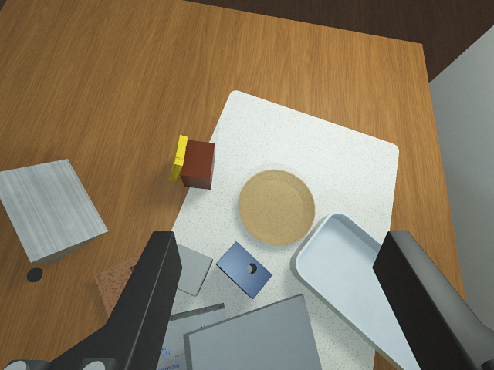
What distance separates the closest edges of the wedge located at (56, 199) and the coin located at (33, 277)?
16 millimetres.

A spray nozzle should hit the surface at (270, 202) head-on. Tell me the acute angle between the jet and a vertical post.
0 deg.

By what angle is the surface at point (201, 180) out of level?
89 deg.

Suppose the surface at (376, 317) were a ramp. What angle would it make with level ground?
0 deg.

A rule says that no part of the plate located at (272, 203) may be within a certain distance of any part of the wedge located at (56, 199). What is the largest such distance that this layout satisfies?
210 millimetres.

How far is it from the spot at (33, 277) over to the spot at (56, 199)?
116 millimetres.

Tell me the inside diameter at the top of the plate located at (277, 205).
131 millimetres.

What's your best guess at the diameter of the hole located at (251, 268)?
14 millimetres.

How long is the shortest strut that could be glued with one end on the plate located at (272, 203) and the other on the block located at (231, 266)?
30 millimetres.

